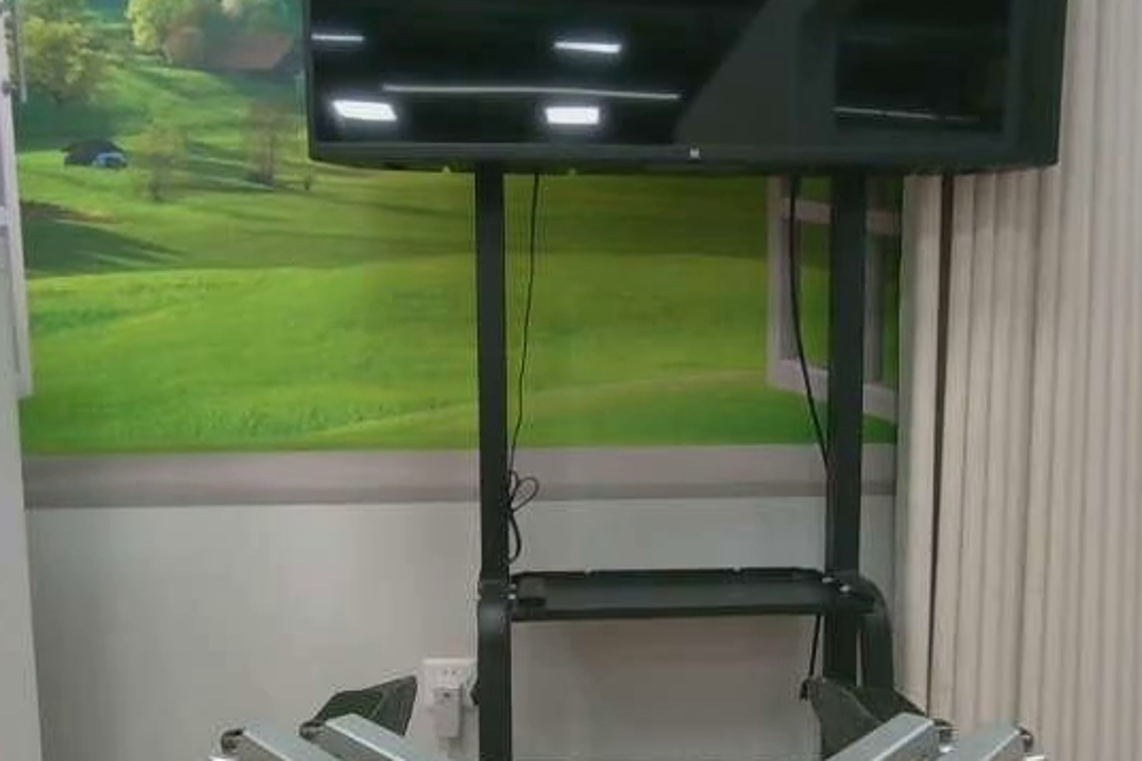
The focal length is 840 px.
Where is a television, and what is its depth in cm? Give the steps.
Pixel: (723, 79)
Edge pixels: (310, 78), (1062, 78)
Size in the image = 1062 - 310 = 752 px
Physical size: about 94.5 cm
Depth = focal length * physical size / size in the image = 840 * 94.5 / 752 = 105.6 cm
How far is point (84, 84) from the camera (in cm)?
125.7
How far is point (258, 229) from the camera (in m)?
1.28
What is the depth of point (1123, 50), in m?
1.14
